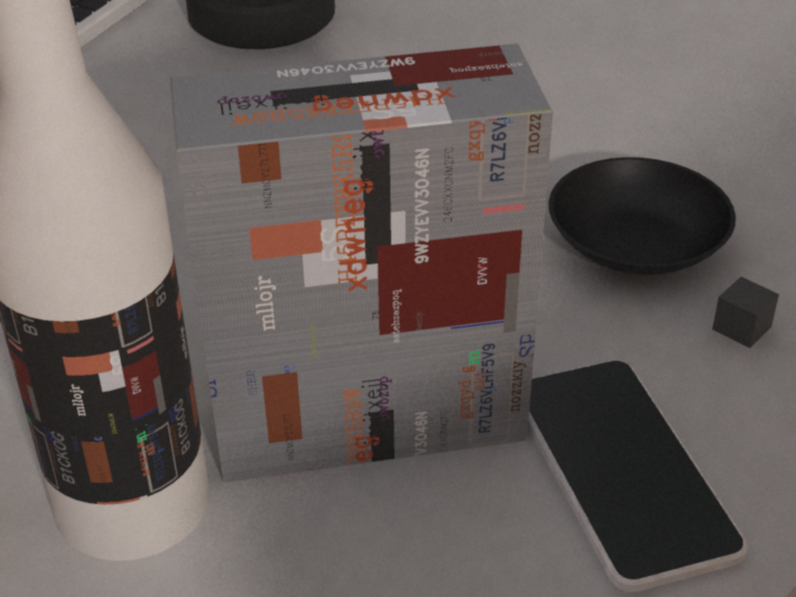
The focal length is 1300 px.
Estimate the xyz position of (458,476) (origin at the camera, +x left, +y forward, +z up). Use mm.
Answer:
(-30, 650, -89)

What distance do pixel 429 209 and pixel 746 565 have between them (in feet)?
0.74

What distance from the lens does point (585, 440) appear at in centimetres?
65.7

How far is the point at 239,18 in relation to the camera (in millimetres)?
962

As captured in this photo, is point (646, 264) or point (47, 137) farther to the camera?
point (646, 264)

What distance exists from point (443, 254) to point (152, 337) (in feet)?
0.44

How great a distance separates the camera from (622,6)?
1.03 meters

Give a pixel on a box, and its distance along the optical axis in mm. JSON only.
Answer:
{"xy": [366, 254], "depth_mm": 571}

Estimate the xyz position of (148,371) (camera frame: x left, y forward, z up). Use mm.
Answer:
(105, 548, -31)

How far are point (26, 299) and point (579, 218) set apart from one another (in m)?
0.39

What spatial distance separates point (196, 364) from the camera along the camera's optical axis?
2.346ft

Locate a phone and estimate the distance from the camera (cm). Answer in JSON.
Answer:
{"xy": [630, 478], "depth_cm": 63.7}

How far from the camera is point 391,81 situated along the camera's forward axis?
55.9cm

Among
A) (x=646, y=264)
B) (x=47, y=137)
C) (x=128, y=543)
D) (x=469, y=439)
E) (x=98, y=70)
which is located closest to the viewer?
(x=47, y=137)

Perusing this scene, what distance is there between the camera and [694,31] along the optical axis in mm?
998

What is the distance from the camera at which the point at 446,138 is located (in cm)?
53.9

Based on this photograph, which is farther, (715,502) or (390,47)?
(390,47)

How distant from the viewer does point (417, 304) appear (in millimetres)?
595

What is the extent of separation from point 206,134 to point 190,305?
0.24 m
